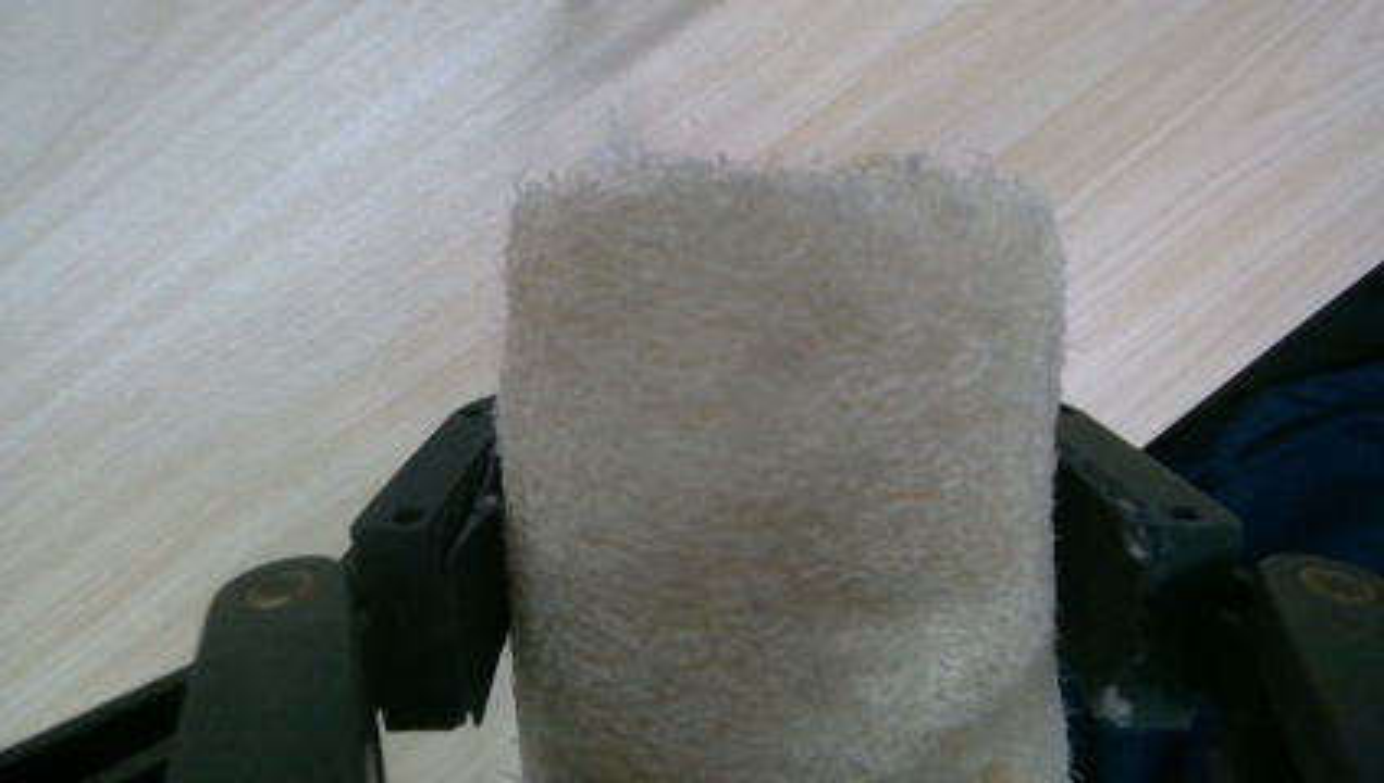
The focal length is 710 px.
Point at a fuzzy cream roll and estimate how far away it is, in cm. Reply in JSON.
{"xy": [785, 334], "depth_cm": 6.1}
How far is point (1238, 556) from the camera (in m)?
0.068
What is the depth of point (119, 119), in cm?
14.7
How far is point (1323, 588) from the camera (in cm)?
6.4
